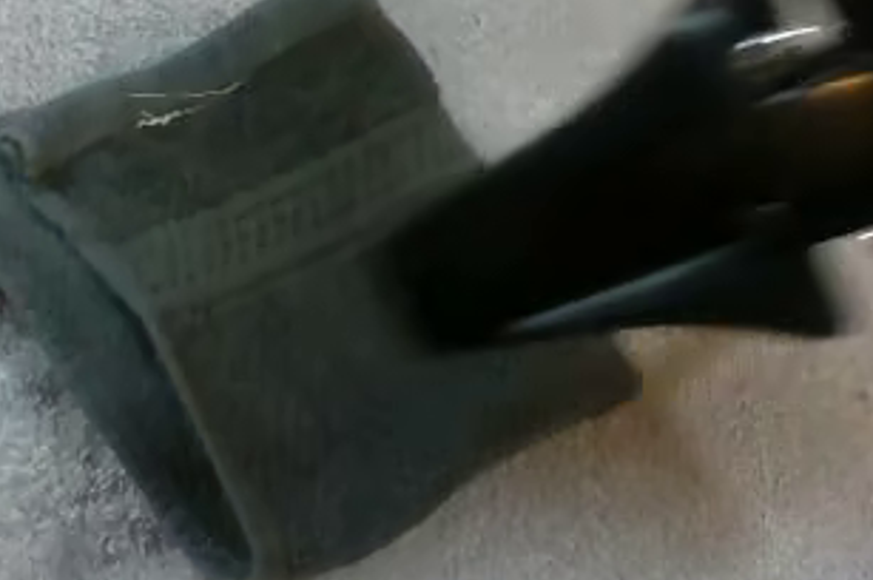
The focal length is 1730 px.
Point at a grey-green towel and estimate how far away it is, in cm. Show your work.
Pixel: (228, 297)
Edge pixels: (134, 72), (434, 508)
Size in pixels = √((434 − 134)² + (508 − 72)²) = 529 px
Actual size ≈ 12.9 cm
Depth = focal length × actual size ÷ size in pixels = 1730 × 12.9 ÷ 529 = 42.2 cm
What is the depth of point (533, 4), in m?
0.526
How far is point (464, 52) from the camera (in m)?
0.500
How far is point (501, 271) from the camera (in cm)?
30.2
